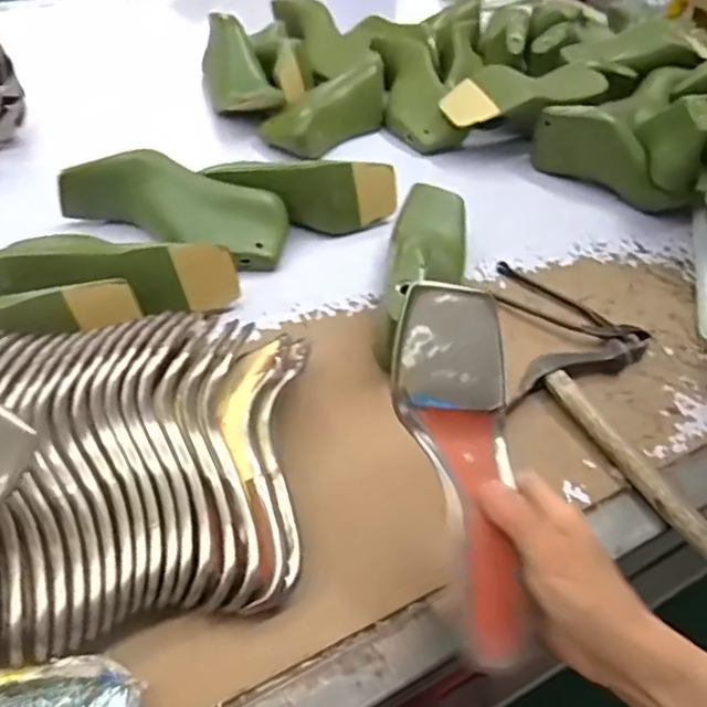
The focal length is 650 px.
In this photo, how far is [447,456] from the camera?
0.413 metres

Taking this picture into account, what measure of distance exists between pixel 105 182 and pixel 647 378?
1.816 feet

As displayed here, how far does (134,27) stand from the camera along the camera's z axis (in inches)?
48.02

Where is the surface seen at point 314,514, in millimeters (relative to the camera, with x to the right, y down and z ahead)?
(-34, 139, 562)

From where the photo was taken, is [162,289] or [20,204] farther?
[20,204]

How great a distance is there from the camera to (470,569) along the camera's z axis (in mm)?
389

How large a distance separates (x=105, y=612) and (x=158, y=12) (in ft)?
3.924

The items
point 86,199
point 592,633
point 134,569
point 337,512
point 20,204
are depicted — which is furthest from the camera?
point 20,204

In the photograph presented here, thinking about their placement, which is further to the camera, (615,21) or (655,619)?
(615,21)

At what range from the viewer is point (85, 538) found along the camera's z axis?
40.9 cm

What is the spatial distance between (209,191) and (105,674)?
45.2 centimetres

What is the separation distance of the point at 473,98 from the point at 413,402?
55.6 cm

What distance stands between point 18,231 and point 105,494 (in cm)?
45.9

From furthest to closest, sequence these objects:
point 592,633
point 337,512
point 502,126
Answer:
point 502,126
point 337,512
point 592,633

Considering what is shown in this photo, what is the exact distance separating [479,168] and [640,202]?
0.210 metres

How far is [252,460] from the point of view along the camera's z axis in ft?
1.519

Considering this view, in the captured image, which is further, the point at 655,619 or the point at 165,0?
the point at 165,0

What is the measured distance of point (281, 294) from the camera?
0.648 m

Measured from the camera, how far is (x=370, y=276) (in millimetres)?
677

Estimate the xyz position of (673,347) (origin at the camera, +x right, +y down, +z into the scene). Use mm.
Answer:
(312, -6, 637)

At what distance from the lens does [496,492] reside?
398mm

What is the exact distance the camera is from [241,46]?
34.97 inches

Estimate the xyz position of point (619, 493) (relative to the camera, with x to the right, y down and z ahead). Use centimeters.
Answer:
(20.9, 11.0, 51.4)
